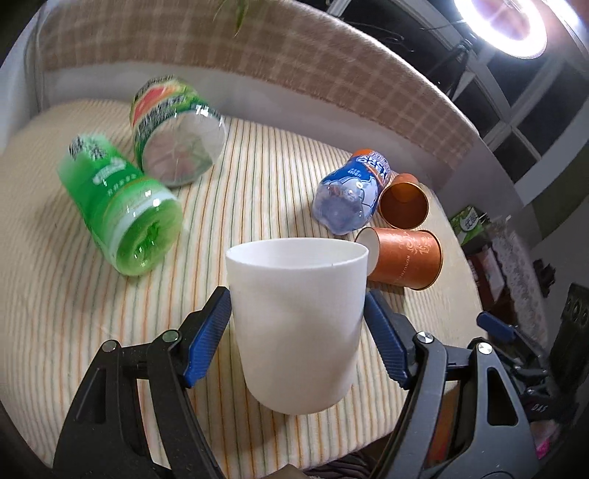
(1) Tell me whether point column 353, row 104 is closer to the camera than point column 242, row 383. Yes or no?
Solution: No
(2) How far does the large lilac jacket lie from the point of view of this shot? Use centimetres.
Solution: Not found
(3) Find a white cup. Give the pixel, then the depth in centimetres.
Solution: column 296, row 324, 8.4 cm
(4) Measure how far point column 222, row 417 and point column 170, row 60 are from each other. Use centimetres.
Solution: 39.7 cm
